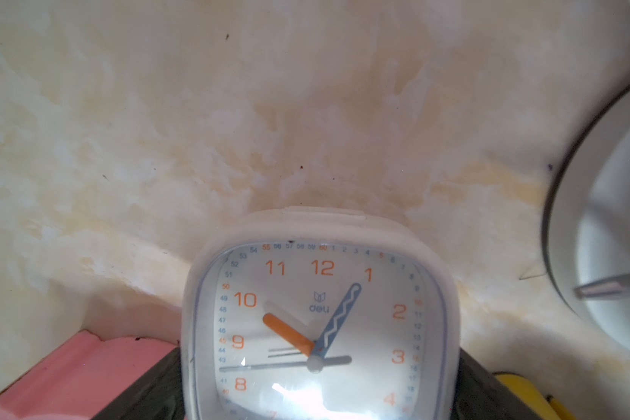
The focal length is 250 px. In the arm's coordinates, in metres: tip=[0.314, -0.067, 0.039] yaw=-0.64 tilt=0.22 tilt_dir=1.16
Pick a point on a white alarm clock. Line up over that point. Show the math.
White alarm clock: at (320, 301)
Spot straight below the gripper: (312, 361)
Gap right in the picture ≈ 0.003 m
Gap up in the picture ≈ 0.026 m
Picture right, in the arm's axes = (cos(yaw), sin(yaw)) = (cos(-0.64), sin(-0.64)) = (0.802, -0.597)
Picture up, in the arm's axes = (-sin(yaw), cos(yaw)) = (0.597, 0.802)
Move = gap right · picture right + gap up · picture up = 0.003 · (0.802, -0.597) + 0.026 · (0.597, 0.802) = (0.018, 0.019) m
Target = tip + move = (0.314, -0.067) + (0.018, 0.019) = (0.332, -0.048) m
Distance to move = √(0.018² + 0.019²) = 0.026 m
Lined up before moving (within 0.02 m)? 0.026 ≥ 0.02, so no
